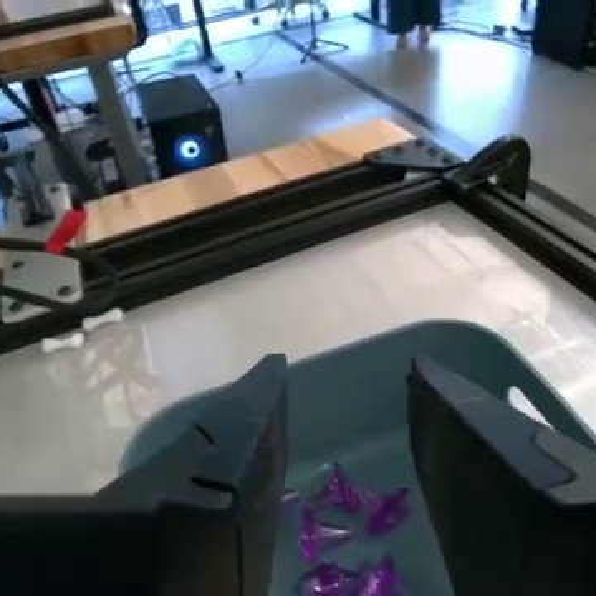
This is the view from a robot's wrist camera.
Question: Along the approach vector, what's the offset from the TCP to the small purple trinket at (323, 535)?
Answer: roughly 7.3 cm

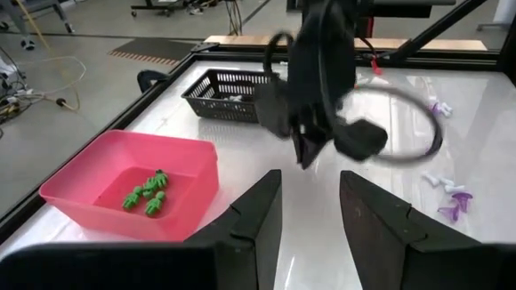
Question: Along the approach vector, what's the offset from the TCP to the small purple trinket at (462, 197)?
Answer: roughly 21.8 cm

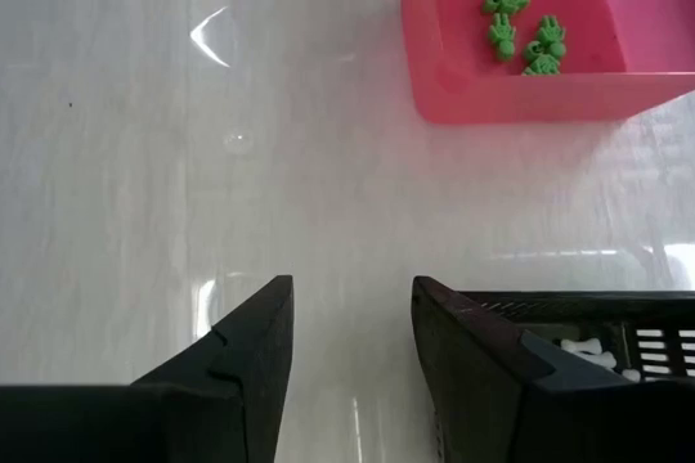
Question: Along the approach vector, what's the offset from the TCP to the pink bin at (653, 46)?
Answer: roughly 22.2 cm

